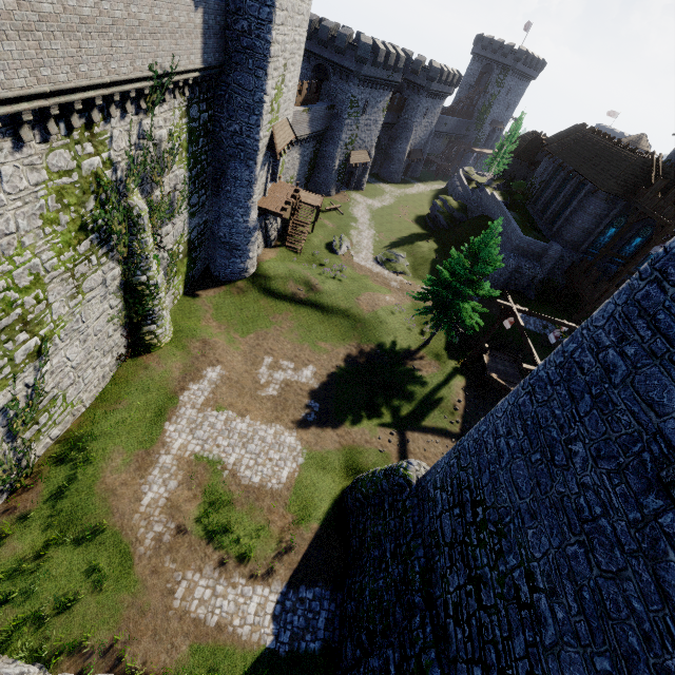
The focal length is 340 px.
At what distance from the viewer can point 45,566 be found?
12148 millimetres

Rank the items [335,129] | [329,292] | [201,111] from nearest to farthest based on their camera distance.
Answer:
[201,111] → [329,292] → [335,129]

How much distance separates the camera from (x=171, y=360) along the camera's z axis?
2005 cm

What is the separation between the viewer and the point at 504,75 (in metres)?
66.9

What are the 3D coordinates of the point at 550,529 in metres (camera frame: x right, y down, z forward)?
(4.39, 3.97, 6.97)

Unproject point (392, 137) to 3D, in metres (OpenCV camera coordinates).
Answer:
(9.55, -34.46, 58.19)

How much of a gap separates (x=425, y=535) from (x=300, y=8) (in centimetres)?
3015

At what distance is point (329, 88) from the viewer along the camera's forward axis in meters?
40.8

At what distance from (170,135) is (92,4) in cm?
638

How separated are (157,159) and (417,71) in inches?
2042

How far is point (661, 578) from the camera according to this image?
493cm

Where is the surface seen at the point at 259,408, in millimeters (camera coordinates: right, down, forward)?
(-4597, 4222, 20016)

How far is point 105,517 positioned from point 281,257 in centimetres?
2430

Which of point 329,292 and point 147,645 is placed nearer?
point 147,645

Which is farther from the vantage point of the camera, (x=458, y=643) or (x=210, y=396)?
(x=210, y=396)

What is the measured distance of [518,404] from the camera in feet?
29.6

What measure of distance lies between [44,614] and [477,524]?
1440cm

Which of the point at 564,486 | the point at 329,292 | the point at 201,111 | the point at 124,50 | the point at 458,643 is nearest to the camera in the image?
the point at 564,486

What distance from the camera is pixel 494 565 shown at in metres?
8.16

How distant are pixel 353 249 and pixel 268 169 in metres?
15.1

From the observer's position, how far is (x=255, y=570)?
1382 cm

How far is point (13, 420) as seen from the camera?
480 inches

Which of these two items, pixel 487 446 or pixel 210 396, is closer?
pixel 487 446
